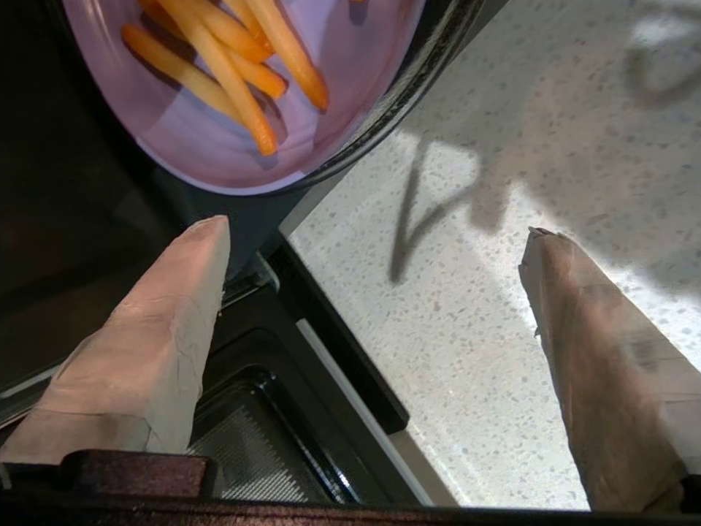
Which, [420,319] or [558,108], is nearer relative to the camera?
[558,108]

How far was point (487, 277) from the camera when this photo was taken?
0.245 metres

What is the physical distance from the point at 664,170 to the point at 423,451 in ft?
0.720

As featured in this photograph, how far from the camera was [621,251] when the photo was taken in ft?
0.681

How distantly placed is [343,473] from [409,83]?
23.1 cm

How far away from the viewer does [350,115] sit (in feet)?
0.551

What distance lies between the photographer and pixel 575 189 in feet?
0.682

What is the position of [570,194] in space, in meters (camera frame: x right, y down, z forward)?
(0.097, -0.030, 0.210)

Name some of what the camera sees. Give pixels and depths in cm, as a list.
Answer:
- plate [338,73]: 17.3 cm

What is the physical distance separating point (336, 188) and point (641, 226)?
0.510 feet

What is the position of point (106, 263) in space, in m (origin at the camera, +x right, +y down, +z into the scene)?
(-0.140, 0.000, 0.261)

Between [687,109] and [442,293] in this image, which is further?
[442,293]

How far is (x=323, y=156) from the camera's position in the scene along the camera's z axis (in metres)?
0.173

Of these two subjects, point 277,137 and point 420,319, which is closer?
point 277,137

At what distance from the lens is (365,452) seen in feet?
0.969

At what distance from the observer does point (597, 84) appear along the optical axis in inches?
7.45

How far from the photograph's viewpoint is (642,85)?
7.16 inches

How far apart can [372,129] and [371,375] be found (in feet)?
0.610
